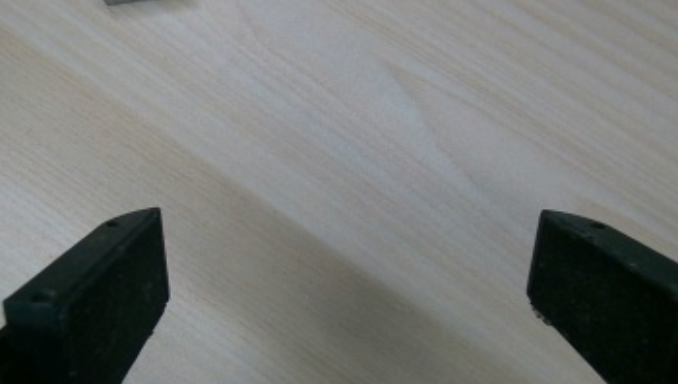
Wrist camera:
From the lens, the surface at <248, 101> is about 155 mm away.
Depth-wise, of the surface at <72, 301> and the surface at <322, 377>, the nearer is the surface at <72, 301>.
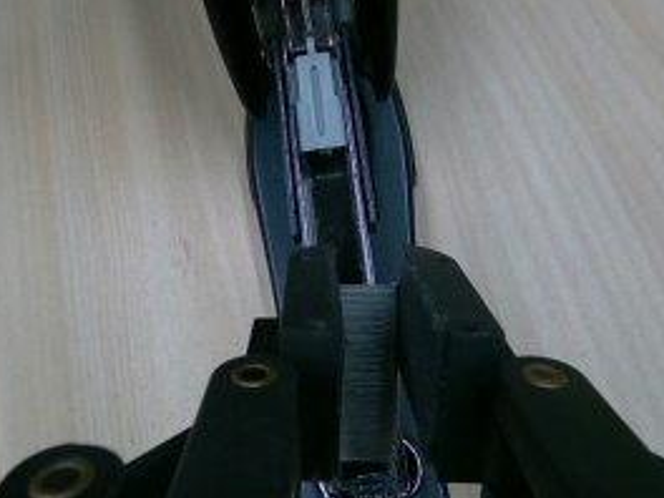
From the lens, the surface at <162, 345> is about 175 mm away.
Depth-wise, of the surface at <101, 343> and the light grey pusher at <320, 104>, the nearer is the light grey pusher at <320, 104>.
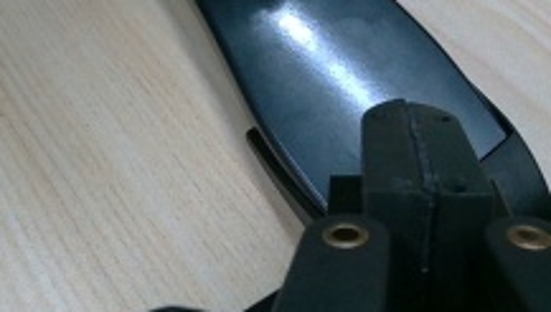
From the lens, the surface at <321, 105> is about 122 mm away.
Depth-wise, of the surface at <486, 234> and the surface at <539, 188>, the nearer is the surface at <486, 234>.
